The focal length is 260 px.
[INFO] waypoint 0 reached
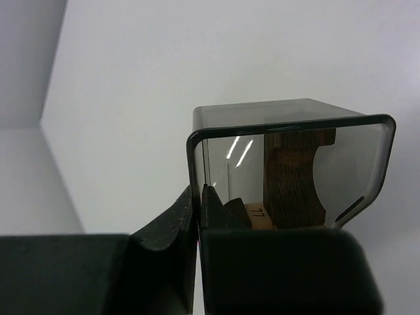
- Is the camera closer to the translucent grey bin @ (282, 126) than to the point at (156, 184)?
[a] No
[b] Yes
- [b]
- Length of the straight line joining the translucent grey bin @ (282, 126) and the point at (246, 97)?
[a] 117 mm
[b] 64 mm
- [a]
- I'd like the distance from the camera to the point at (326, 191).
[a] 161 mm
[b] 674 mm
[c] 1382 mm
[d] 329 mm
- [a]
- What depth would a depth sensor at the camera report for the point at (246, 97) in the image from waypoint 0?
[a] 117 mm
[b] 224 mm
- [b]
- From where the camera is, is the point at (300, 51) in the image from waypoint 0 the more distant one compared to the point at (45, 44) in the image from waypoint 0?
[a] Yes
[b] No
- [b]
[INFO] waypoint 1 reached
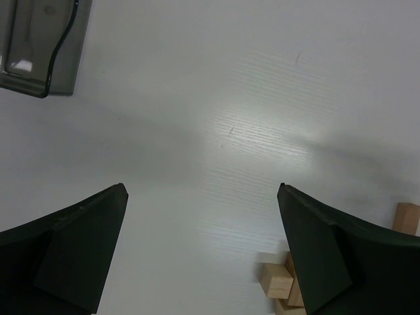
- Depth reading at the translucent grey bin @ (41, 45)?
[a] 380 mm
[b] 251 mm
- [b]
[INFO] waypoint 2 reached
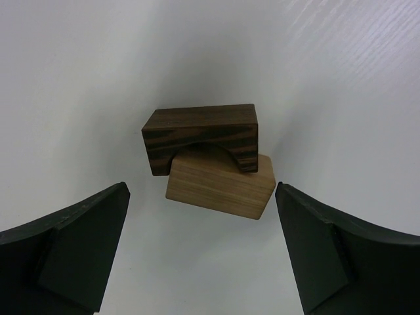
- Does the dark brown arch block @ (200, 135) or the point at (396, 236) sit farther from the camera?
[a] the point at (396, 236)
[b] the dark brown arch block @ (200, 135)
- [b]
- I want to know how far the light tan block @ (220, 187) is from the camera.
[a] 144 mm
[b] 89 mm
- [a]
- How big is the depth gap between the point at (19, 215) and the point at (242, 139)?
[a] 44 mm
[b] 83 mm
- [b]
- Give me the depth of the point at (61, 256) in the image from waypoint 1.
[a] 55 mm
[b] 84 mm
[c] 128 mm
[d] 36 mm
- [b]
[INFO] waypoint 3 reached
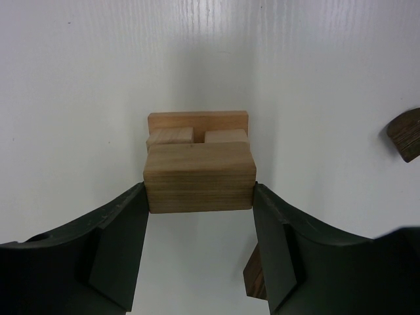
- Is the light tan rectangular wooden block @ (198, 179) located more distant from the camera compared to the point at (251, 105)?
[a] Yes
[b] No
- [b]
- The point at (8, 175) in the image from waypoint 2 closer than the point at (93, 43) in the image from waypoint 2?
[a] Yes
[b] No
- [b]
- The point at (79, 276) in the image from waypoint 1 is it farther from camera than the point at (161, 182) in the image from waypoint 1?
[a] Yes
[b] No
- [b]
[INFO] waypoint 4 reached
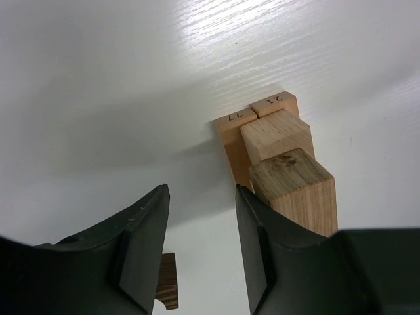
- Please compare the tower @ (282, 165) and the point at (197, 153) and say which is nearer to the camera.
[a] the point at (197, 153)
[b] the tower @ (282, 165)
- [b]
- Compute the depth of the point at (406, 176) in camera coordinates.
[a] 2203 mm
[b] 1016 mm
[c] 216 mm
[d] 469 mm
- [c]
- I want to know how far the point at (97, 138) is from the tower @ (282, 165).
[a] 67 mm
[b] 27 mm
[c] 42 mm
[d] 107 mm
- [d]
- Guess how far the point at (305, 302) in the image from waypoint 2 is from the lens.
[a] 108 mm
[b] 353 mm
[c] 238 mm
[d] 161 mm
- [a]
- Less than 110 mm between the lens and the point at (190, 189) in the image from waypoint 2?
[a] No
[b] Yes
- [a]
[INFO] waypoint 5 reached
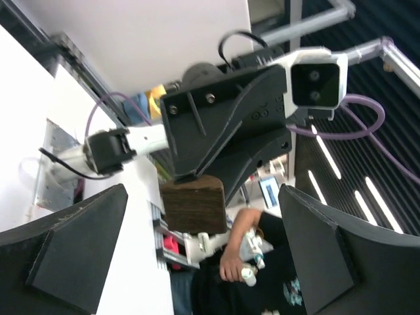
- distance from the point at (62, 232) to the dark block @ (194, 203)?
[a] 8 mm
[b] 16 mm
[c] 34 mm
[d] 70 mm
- [d]
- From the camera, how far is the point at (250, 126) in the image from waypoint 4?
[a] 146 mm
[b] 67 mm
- [a]
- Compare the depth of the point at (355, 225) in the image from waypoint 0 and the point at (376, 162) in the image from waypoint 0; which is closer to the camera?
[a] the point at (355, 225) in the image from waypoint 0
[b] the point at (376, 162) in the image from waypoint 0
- [b]
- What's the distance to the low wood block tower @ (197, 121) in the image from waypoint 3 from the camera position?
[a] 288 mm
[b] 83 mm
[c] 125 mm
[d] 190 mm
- [d]
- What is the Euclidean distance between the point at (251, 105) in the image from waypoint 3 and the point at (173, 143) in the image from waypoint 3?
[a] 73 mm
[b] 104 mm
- [a]
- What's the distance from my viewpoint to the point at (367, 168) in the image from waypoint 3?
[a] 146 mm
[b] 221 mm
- [b]
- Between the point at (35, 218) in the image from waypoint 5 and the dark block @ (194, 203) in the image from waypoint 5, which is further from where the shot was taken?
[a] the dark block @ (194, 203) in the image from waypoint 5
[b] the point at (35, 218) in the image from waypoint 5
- [b]
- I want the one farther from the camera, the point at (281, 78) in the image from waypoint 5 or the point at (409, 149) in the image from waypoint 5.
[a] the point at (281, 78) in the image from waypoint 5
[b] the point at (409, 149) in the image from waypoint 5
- [b]
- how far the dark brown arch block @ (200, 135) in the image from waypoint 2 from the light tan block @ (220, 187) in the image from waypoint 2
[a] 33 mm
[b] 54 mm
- [a]
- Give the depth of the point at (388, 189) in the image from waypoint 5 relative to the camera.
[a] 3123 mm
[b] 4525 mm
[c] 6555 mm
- [a]
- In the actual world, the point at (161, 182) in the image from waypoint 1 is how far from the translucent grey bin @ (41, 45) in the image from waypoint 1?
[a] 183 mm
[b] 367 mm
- [a]
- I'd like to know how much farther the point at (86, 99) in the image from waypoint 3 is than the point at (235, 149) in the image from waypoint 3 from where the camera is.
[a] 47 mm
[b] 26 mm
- [a]
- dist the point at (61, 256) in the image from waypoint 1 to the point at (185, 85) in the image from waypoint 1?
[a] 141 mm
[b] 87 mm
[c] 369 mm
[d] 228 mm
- [d]
